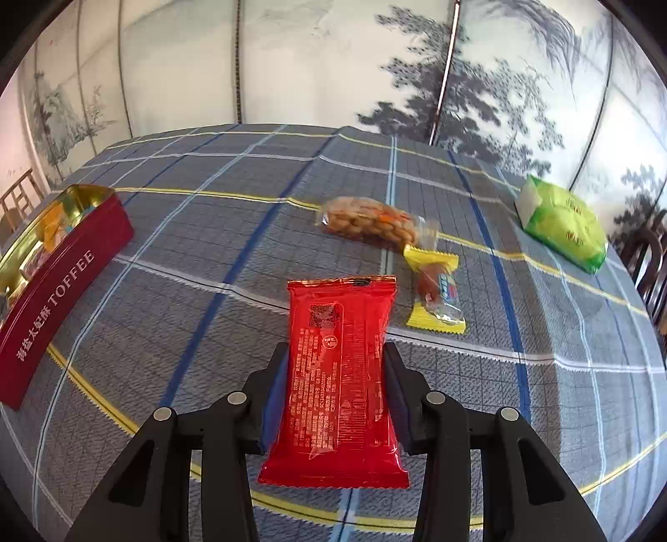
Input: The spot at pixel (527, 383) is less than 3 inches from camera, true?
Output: No
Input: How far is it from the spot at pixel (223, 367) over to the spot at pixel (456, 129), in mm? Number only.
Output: 637
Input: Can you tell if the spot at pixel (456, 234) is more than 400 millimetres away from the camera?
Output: No
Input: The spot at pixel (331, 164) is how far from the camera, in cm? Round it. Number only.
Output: 30
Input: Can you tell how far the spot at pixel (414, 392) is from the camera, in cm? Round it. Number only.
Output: 8
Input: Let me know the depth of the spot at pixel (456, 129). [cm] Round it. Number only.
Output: 47
